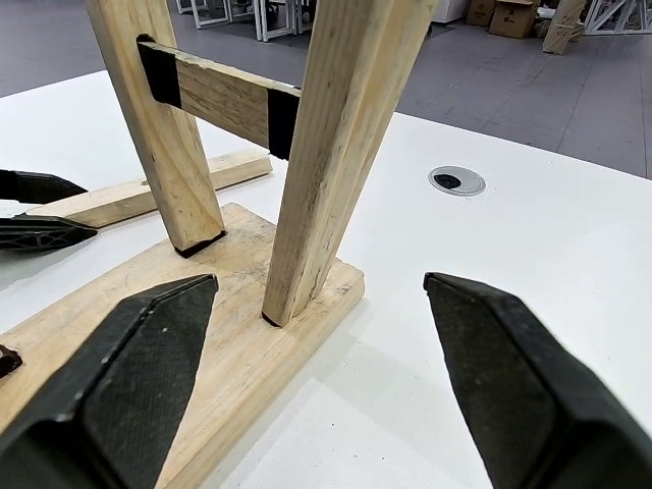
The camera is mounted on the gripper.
The surface at column 584, row 323 sits deeper in the scene than the upright legs at column 341, row 131, by 11.5 centimetres.
Out of the surface at column 372, row 450 and the surface at column 128, row 323, the one further from the camera is the surface at column 372, row 450.
Measured from the camera, the closer of the surface at column 446, row 141 and the surface at column 387, row 418 is the surface at column 387, row 418.
In the real scene, the upright legs at column 341, row 131 and the surface at column 446, row 141 are separated by 35.1 centimetres, point to point.
